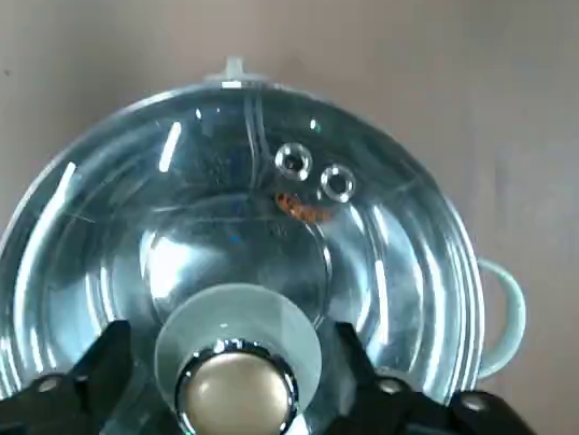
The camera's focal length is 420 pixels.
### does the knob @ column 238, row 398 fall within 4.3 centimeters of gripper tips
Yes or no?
yes

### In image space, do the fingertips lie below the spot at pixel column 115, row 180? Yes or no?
yes

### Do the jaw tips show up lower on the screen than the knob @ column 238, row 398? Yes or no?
no

